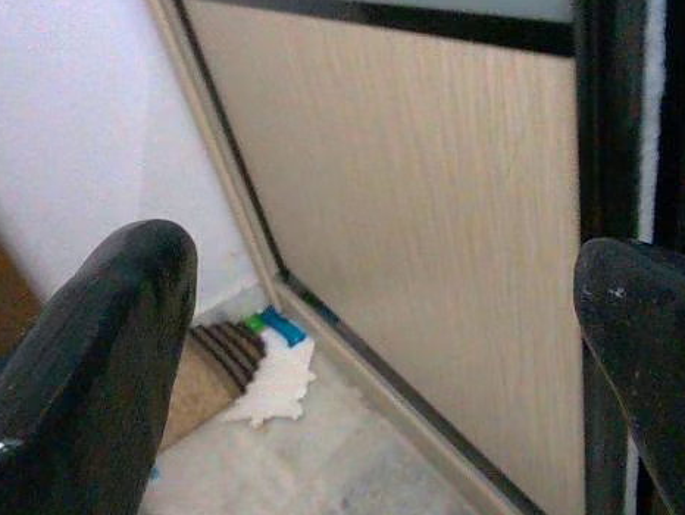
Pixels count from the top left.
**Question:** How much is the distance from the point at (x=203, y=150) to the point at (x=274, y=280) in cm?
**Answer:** 28.5 cm

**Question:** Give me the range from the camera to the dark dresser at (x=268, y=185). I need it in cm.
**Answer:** not in view

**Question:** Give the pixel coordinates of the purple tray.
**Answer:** no purple tray in view

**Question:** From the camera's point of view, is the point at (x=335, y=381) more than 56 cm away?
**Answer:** yes

